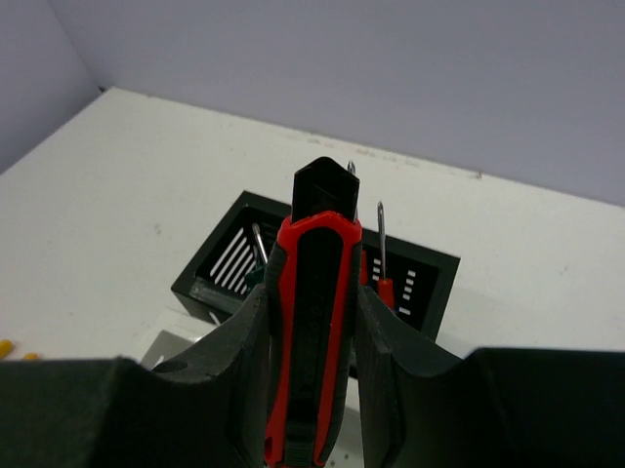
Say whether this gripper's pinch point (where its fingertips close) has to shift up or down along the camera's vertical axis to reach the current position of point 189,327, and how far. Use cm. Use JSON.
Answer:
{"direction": "down", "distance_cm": 3.8}

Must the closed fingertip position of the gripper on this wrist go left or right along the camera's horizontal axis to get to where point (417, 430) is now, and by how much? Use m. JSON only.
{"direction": "right", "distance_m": 0.017}

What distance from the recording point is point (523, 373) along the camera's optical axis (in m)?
0.034

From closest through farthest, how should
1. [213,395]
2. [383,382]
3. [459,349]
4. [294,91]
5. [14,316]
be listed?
[213,395] < [383,382] < [459,349] < [14,316] < [294,91]

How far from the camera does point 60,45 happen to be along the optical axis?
0.634 metres

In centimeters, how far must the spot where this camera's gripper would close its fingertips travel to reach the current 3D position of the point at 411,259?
14.7

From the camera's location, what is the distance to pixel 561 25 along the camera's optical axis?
0.347m

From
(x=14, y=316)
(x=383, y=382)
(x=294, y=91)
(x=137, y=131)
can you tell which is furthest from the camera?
(x=137, y=131)

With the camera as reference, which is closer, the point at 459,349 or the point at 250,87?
the point at 459,349

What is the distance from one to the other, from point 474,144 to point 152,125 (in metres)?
0.490

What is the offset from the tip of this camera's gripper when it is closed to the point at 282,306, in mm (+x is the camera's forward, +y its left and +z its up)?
(-20, 10, 0)

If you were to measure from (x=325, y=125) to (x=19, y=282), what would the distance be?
43.8 centimetres

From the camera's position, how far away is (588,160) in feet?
1.410

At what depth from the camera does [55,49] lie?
0.629 m

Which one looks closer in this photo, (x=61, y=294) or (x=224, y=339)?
(x=224, y=339)

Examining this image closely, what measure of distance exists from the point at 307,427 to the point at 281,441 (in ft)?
0.039

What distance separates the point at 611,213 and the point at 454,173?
185 millimetres

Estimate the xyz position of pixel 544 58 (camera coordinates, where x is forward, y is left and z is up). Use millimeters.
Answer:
(372, -222, 175)

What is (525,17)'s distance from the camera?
353 millimetres

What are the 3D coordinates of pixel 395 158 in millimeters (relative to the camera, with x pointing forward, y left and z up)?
(533, -108, 109)

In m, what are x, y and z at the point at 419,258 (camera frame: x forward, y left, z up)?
(0.277, -0.074, -0.016)

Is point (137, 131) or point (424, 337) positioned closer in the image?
point (424, 337)

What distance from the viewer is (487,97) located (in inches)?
16.76

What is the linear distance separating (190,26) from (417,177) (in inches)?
14.73

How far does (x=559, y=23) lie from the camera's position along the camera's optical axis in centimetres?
34.6

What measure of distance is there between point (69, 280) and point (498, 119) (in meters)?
0.533

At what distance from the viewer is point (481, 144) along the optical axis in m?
0.474
